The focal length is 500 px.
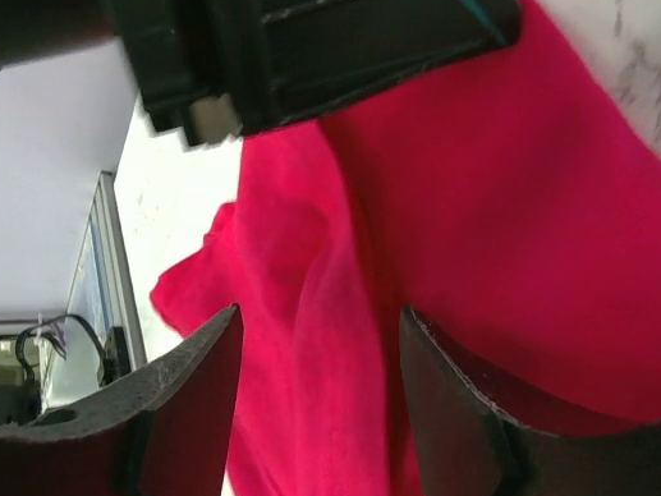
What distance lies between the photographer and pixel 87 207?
639 millimetres

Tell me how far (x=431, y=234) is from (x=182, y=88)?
9.0 centimetres

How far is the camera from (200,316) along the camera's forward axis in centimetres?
27.1

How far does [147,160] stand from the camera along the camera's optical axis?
1.477 feet

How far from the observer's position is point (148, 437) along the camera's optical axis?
71 millimetres

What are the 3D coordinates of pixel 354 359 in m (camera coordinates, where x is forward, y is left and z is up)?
(0.162, -0.008, -0.036)

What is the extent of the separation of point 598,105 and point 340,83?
0.209ft

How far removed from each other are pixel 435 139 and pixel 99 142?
522 mm

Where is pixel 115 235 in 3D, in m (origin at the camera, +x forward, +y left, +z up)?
(0.535, 0.232, 0.013)

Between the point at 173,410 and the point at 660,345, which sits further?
the point at 660,345

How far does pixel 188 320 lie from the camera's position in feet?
0.898

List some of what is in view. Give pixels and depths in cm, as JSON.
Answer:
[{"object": "shirt", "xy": [533, 224], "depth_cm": 13.2}]

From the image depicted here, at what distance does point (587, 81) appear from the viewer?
0.126 meters

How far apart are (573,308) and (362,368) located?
6.7cm

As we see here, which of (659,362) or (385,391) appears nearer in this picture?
(659,362)

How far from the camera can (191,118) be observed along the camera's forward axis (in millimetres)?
92

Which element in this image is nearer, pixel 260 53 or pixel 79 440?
pixel 79 440

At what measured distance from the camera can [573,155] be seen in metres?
0.126
